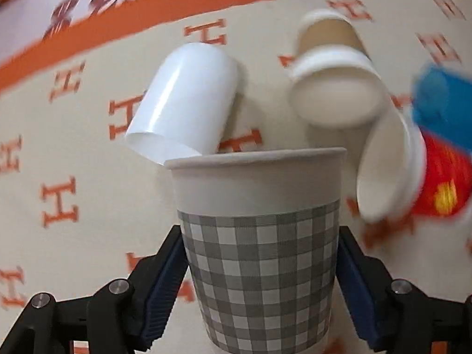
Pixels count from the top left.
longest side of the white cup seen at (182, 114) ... 105 mm
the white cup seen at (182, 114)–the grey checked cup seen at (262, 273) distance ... 132 mm
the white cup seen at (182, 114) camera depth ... 187 mm
